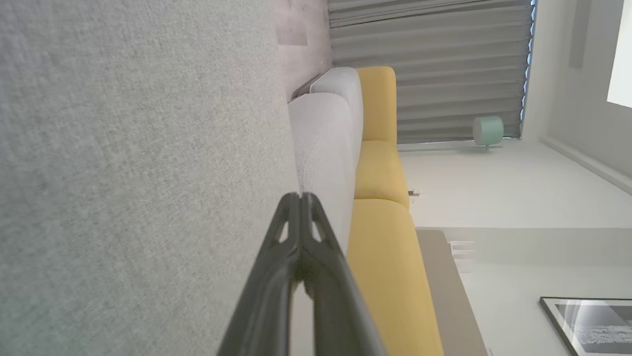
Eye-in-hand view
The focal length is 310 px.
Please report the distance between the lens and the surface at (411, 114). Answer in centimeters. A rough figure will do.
about 360 cm
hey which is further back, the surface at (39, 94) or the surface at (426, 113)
the surface at (426, 113)
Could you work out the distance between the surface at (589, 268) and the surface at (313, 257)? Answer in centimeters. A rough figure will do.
about 257 cm
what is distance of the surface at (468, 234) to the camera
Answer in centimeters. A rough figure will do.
about 198 cm
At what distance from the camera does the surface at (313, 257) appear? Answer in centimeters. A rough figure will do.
about 8 cm
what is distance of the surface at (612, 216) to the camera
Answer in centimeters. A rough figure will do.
about 194 cm
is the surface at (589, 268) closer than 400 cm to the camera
yes
